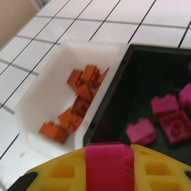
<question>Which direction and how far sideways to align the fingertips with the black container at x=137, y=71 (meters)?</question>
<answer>0.044 meters right.</answer>
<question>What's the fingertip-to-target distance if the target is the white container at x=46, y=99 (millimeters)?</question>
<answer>197 millimeters.</answer>
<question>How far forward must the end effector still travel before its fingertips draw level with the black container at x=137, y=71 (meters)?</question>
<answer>0.153 meters.</answer>
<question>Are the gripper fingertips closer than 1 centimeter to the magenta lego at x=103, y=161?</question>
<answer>No.</answer>
